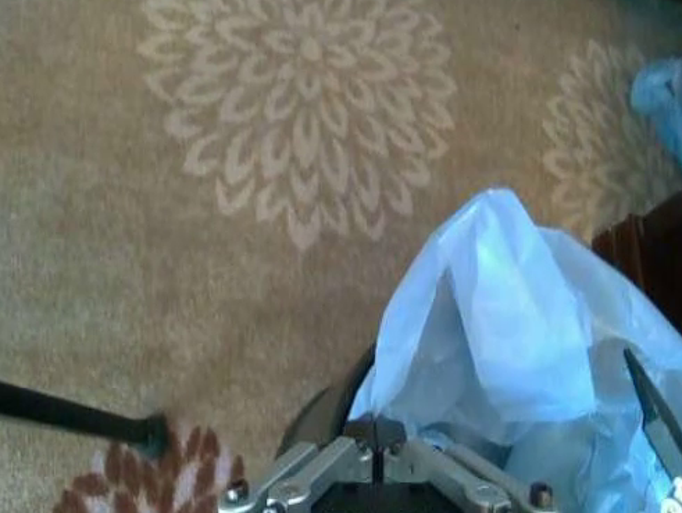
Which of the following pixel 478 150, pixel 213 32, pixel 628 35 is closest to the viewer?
pixel 213 32

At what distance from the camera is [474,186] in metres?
0.649

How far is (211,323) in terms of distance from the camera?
51.0cm

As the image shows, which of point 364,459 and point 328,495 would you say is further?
point 364,459

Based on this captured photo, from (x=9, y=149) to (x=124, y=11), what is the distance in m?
0.189

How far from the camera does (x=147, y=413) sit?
1.544 feet

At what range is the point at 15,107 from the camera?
0.527 metres

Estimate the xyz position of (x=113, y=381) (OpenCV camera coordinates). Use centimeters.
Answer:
(-23.9, 9.9, 47.2)

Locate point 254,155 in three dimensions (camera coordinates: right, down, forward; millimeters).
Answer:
(-108, -96, 576)

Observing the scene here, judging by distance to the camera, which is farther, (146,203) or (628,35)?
(628,35)

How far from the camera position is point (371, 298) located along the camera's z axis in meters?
0.566

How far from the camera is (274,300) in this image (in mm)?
534

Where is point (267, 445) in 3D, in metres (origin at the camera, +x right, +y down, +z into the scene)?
(-0.081, 0.156, 0.490)

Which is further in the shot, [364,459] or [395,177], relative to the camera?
[395,177]

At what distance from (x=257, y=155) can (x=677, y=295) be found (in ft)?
1.790

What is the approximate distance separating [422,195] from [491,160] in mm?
126

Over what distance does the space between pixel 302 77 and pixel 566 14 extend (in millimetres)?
489

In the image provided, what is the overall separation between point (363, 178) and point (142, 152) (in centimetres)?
27.4

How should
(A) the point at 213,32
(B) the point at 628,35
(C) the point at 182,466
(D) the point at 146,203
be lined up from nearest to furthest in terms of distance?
(C) the point at 182,466 → (D) the point at 146,203 → (A) the point at 213,32 → (B) the point at 628,35

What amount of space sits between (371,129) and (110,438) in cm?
42.3

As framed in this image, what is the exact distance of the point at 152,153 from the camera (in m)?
0.546

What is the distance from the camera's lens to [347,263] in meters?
0.570

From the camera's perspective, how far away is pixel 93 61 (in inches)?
22.10
